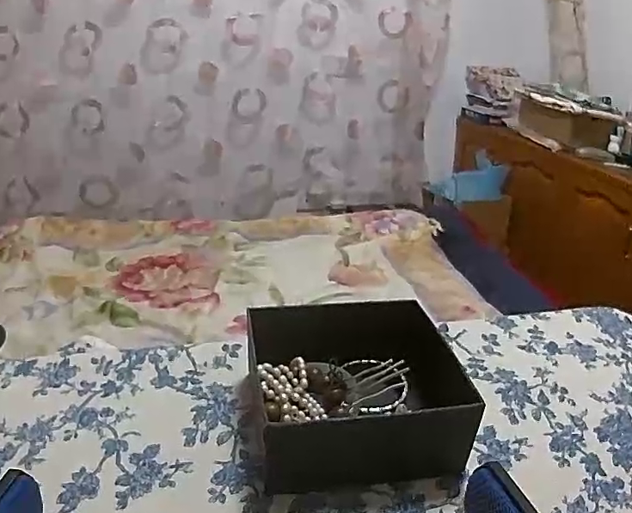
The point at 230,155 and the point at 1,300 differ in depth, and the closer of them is the point at 1,300.
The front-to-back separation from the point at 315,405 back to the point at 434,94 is two hundred centimetres.
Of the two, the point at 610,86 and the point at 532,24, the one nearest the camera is the point at 610,86.
